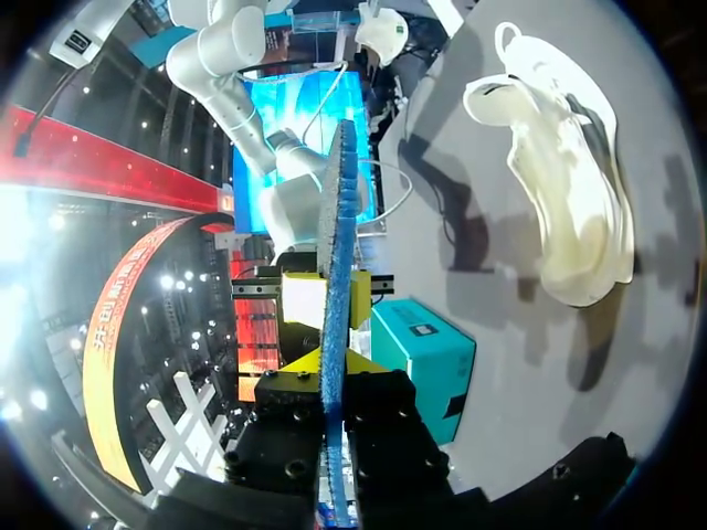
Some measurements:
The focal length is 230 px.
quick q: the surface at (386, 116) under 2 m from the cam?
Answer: No
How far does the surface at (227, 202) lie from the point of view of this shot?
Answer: 5.63 m
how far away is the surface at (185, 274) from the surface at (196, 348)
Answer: 1.91 m
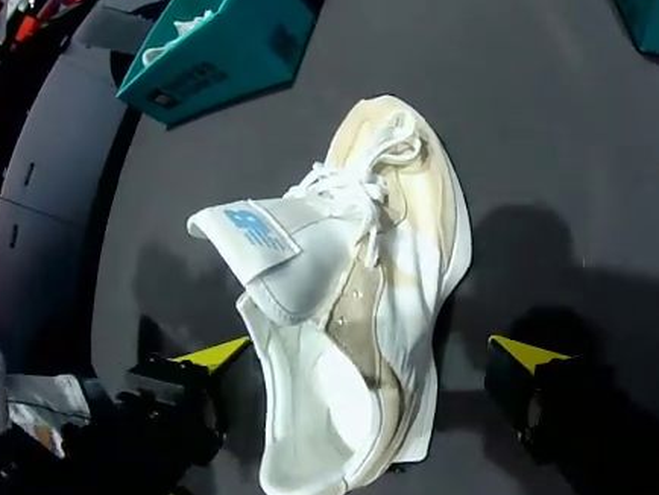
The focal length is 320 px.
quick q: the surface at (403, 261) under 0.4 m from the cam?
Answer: Yes
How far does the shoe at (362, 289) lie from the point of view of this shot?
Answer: 0.15 m
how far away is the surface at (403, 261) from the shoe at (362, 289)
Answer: 0.04 m
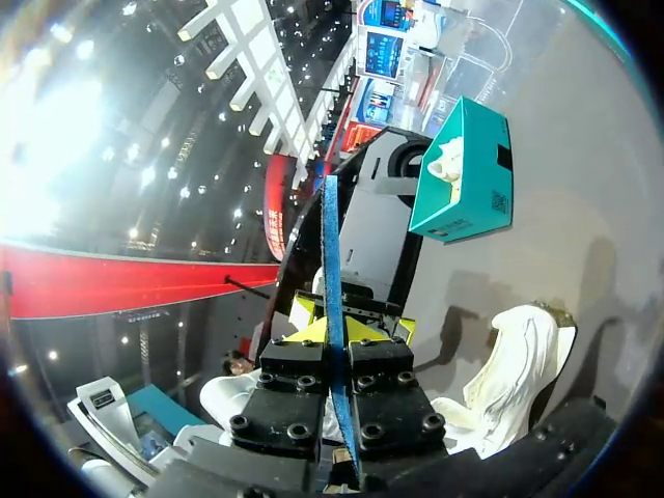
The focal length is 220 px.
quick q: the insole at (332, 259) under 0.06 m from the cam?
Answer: No
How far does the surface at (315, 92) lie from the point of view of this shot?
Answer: 6.76 m
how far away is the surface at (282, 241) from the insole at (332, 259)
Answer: 6.66 m
